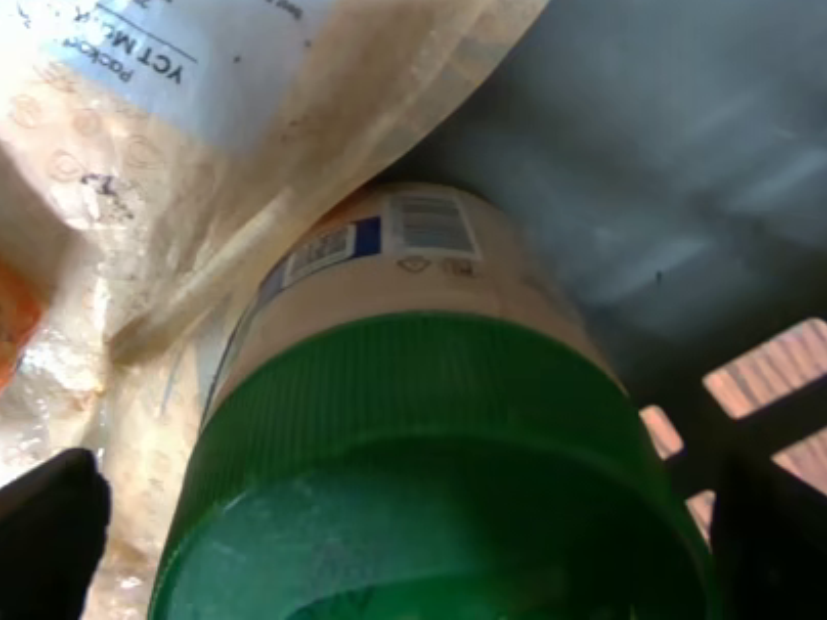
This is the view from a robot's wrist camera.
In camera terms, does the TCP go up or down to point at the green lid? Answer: up
